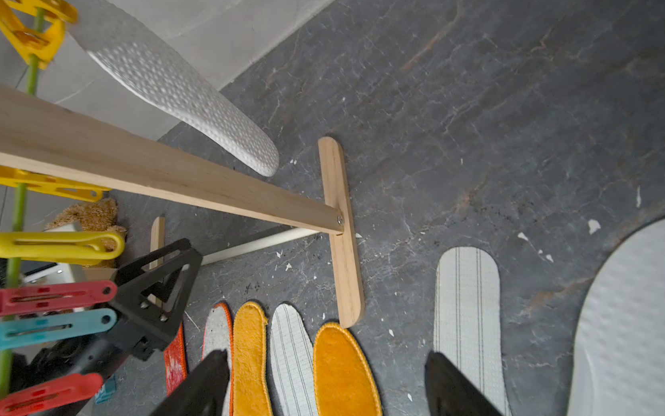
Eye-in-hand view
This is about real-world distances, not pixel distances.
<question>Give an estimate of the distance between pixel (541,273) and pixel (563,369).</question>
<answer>roughly 6.9 centimeters</answer>
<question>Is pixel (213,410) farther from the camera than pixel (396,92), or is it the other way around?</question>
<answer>pixel (396,92)</answer>
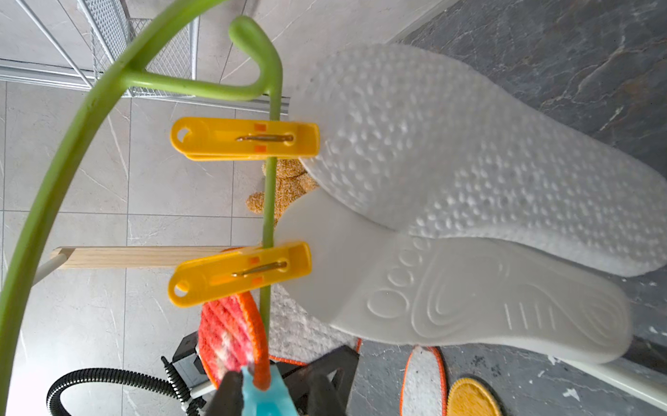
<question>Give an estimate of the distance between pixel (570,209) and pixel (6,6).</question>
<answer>roughly 68.4 centimeters</answer>
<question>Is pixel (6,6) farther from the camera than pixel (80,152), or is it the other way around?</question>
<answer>pixel (6,6)</answer>
